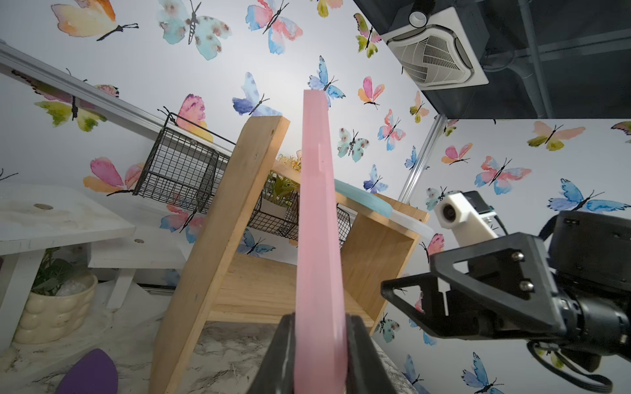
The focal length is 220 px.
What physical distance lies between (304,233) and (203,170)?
22.65 inches

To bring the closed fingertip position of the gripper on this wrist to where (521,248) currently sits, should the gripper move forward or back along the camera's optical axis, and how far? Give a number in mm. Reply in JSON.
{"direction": "forward", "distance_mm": 62}

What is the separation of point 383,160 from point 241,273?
0.716 m

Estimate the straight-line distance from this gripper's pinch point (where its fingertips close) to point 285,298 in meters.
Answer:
0.360

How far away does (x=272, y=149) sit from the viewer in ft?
0.938

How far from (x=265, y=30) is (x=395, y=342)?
3.572 ft

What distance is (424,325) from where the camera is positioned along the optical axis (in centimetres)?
22.9

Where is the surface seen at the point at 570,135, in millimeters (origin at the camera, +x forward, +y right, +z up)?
(662, 754, 185)

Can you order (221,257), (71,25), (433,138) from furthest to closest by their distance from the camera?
(433,138) > (71,25) > (221,257)

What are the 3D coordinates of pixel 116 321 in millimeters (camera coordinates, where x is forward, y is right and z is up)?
(447, -409, -228)

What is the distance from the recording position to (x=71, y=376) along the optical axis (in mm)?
337

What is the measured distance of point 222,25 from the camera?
1.717 ft

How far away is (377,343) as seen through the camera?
94.1 cm

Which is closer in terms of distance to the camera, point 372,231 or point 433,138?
point 372,231

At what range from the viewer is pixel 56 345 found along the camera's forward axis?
1.190ft

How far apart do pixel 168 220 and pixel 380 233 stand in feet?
1.854

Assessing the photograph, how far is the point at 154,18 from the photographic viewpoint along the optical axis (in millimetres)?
460

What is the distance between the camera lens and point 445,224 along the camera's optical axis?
252 millimetres

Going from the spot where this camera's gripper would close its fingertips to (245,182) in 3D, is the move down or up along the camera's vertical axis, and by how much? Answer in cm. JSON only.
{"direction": "up", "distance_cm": 7.5}

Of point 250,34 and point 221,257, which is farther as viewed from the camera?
point 250,34

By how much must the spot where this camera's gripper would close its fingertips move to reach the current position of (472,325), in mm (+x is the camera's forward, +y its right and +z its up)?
(107, 141, -57)

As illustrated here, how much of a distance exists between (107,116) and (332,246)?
24.83 inches

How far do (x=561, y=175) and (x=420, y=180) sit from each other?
0.431 metres

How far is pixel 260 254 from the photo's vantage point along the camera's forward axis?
2.479 feet

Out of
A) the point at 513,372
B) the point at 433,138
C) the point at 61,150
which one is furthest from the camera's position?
the point at 433,138

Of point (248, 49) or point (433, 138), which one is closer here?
point (248, 49)

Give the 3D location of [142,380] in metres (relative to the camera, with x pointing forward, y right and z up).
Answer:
(0.389, -0.311, -0.296)
